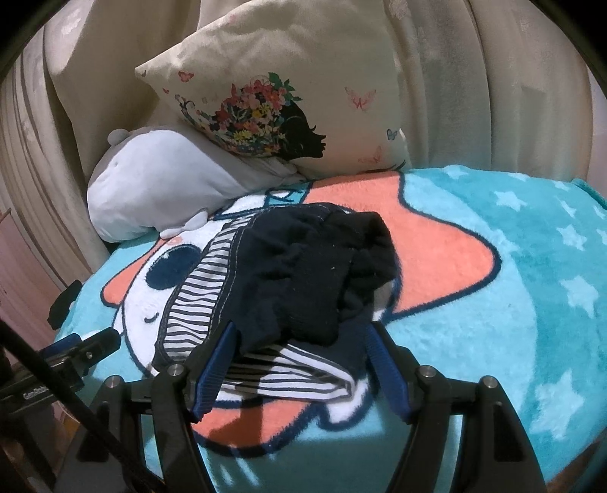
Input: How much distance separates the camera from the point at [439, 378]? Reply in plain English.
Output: Along the camera's viewing axis, the point at [439, 378] is 63 mm out.
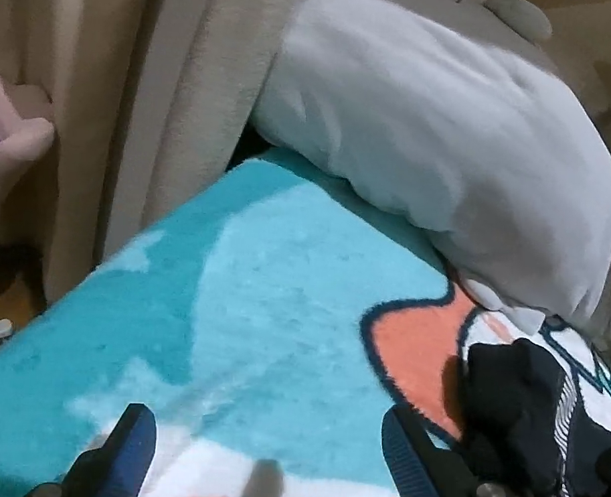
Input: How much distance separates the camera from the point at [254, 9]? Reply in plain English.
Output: Along the camera's viewing axis, the point at [254, 9] is 252 mm out.
